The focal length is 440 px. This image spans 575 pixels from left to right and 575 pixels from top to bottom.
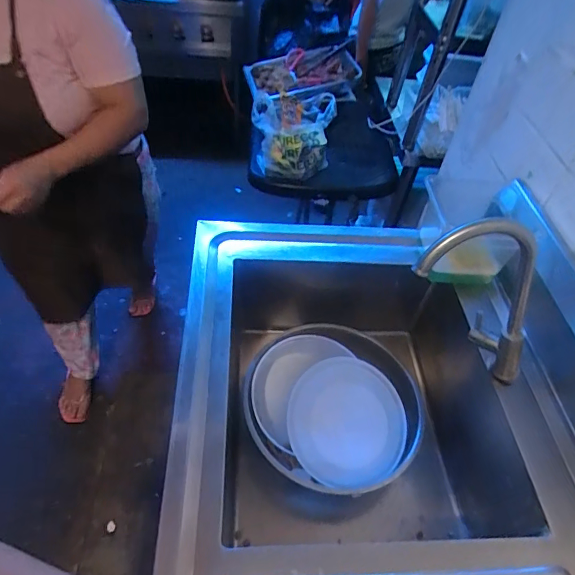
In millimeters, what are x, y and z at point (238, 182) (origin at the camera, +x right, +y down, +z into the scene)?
(-238, -509, 2131)

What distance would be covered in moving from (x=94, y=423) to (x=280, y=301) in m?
0.906

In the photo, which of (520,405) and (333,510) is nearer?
(520,405)

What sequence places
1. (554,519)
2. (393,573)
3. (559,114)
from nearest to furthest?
(393,573) → (554,519) → (559,114)

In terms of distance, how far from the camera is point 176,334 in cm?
172.6

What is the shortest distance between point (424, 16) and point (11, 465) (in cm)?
183.0

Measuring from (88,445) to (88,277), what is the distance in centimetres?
54.3

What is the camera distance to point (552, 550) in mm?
527

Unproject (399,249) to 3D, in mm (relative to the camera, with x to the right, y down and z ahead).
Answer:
(219, -74, 861)

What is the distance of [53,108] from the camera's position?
0.849m

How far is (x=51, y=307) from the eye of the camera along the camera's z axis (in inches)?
54.35

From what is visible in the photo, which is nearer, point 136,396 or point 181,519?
point 181,519

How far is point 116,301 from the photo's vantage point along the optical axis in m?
1.743

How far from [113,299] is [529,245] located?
157.4 cm

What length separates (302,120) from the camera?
1.297 meters

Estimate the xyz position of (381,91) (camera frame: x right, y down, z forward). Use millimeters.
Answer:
(317, -665, 1487)

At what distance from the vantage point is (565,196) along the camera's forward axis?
71.5cm

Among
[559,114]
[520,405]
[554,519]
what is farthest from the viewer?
[559,114]

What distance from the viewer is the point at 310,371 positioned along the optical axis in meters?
0.756

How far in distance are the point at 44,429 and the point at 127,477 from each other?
37.2 centimetres

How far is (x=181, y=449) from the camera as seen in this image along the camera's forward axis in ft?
1.918

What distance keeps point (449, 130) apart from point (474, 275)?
56.2 centimetres

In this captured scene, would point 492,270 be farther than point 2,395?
No
